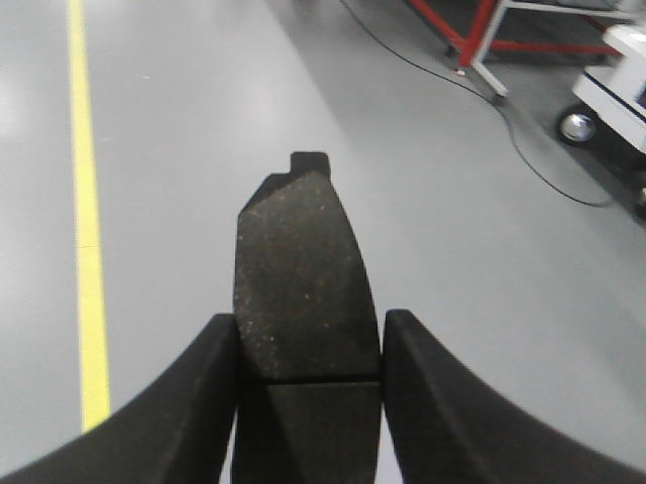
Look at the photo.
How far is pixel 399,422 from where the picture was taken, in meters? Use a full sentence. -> Measured from the camera, pixel 399,422 is 0.103 m away.
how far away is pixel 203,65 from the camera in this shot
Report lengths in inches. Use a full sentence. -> The estimated depth of pixel 203,65 from the camera is 86.9 in.
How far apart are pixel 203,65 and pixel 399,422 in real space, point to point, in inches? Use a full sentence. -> The straight-line distance between pixel 203,65 and pixel 399,422 is 89.8 in.
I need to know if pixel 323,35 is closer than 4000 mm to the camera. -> yes
